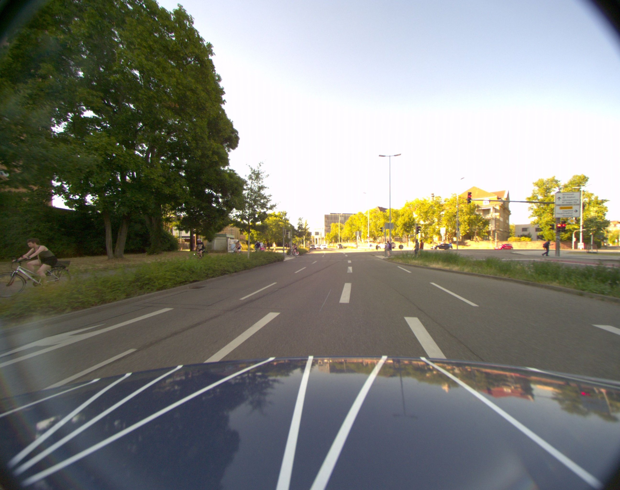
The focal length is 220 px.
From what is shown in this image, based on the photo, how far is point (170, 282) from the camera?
25.5 feet

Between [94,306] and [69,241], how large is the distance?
20824 millimetres

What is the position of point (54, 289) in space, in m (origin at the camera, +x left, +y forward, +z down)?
(7.02, 5.94, 1.15)

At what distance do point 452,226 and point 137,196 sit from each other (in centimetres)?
8168

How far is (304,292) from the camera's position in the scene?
7823 mm

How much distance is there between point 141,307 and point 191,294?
1.61m

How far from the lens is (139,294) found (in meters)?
7.33

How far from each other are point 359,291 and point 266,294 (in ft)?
10.8

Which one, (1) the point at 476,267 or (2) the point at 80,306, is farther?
(1) the point at 476,267

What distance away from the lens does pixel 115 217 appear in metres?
21.9

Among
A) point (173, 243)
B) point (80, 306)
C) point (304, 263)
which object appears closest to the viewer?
point (80, 306)

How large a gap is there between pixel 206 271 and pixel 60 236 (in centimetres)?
1874

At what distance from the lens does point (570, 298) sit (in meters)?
5.83

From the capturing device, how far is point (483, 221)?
231 feet

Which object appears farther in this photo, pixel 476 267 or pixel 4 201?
pixel 476 267

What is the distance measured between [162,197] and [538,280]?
2119 cm

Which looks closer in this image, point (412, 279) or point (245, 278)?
point (412, 279)

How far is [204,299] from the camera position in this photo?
7.12 m

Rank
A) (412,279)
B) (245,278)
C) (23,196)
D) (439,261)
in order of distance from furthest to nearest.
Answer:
(439,261)
(245,278)
(412,279)
(23,196)

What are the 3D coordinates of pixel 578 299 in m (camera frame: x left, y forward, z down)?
(-6.91, 5.65, 1.35)

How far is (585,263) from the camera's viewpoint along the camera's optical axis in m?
15.3

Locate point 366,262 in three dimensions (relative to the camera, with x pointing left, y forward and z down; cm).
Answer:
(-484, 1899, 129)

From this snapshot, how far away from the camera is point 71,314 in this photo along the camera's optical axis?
5.24 metres
